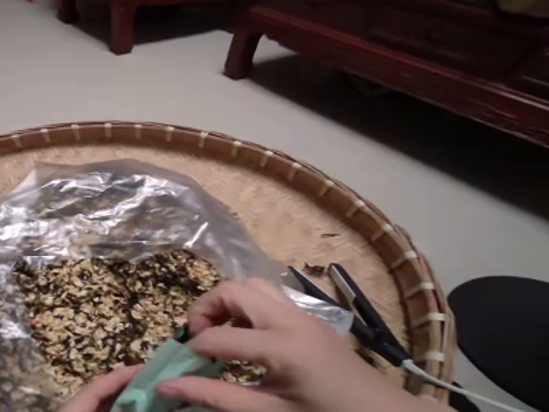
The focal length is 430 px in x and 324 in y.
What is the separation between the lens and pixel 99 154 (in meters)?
0.68

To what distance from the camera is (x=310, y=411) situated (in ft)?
0.73

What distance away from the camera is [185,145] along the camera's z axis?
711 mm

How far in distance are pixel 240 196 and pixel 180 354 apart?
476 mm

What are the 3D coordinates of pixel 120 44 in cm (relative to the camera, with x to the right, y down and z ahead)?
(-65.7, -98.5, 184.6)

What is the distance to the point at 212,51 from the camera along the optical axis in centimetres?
201.8

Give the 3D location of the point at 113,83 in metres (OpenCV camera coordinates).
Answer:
(-0.667, -0.727, 1.788)

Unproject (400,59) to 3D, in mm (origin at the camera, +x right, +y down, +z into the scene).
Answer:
(331, -574, 1526)

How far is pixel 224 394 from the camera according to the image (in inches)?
8.86

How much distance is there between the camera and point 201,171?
2.332 ft

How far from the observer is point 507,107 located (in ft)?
4.93

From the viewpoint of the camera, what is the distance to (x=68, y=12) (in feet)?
6.86

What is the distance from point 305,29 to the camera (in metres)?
1.54
